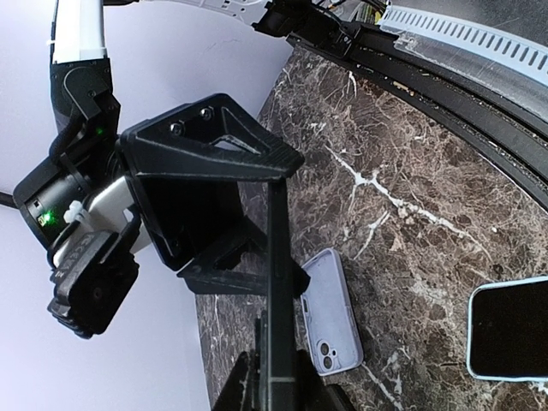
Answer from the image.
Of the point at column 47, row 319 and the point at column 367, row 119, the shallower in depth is the point at column 367, row 119.
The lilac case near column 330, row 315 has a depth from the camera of 33.4 centimetres.
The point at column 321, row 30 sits 44.7 centimetres from the camera.
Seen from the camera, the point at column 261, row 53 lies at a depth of 67.6 centimetres.
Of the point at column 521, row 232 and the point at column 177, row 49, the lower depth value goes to the point at column 521, row 232.
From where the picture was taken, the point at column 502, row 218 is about 18.7 centimetres away.
